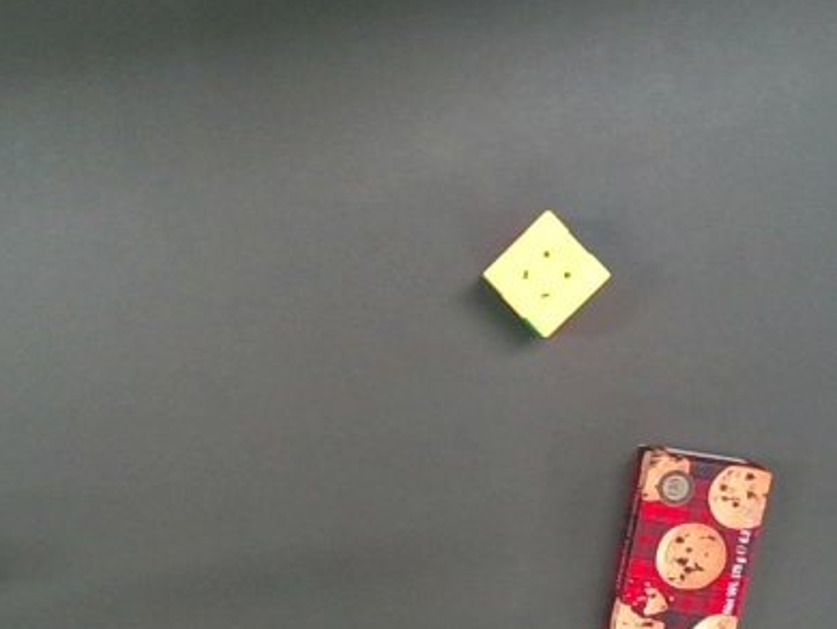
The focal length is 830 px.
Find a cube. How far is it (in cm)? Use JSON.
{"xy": [546, 275], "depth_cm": 51.3}
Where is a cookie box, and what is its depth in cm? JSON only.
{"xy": [679, 610], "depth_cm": 57.0}
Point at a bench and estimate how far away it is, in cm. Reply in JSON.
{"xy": [297, 454], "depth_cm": 58.8}
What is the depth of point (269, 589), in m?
0.61
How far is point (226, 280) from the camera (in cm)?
56.6
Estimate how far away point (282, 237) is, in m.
0.56
